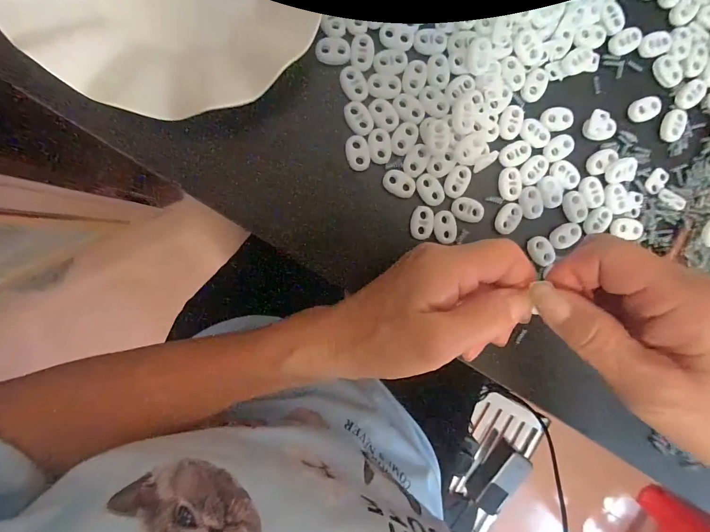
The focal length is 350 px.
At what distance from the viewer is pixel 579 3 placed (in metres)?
0.239

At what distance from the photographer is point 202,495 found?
15.7 centimetres

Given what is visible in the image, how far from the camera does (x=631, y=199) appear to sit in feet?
0.841

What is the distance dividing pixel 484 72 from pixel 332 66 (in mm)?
101

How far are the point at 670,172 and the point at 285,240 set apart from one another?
28.6 centimetres

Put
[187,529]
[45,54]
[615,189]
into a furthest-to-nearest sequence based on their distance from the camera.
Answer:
1. [615,189]
2. [45,54]
3. [187,529]

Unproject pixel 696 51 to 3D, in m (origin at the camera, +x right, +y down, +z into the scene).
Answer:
(0.247, -0.155, 0.256)

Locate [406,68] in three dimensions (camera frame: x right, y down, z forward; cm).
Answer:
(3.4, -13.0, 23.3)

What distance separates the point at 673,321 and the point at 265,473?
0.203 metres

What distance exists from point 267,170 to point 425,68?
12.4 cm

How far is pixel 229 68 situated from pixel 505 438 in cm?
79.2

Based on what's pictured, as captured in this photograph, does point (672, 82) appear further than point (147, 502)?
Yes

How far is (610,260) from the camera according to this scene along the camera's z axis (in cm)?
16.5

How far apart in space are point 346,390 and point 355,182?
185 millimetres

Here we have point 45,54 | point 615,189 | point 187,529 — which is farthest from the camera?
point 615,189

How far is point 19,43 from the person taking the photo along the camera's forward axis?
0.189 metres

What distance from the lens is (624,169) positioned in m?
0.248

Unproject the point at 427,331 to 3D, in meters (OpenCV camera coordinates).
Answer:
(0.036, 0.032, 0.174)

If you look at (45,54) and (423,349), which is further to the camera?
(45,54)

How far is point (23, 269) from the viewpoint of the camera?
814mm

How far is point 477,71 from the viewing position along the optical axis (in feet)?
0.771

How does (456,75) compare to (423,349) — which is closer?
(423,349)

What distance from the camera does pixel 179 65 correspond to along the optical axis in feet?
0.693
